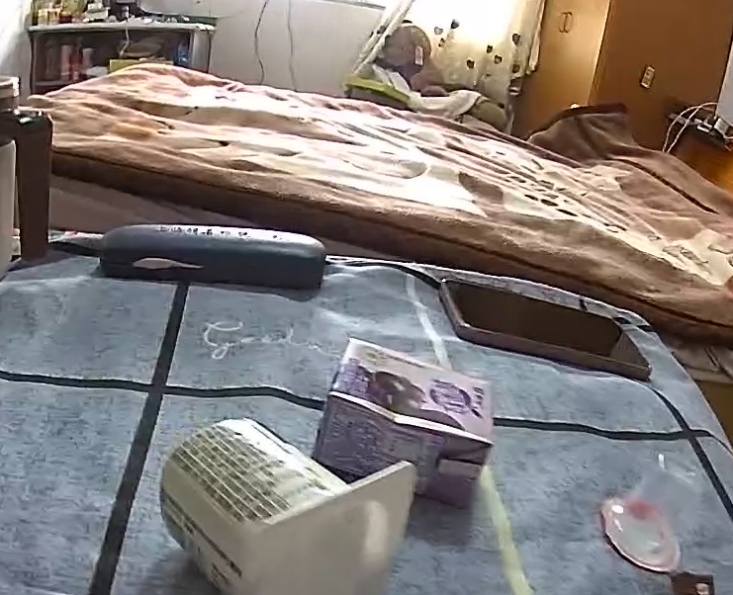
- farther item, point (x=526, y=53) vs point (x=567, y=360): Point (x=526, y=53)
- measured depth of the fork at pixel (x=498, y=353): Not in frame
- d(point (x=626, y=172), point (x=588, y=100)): 424 millimetres
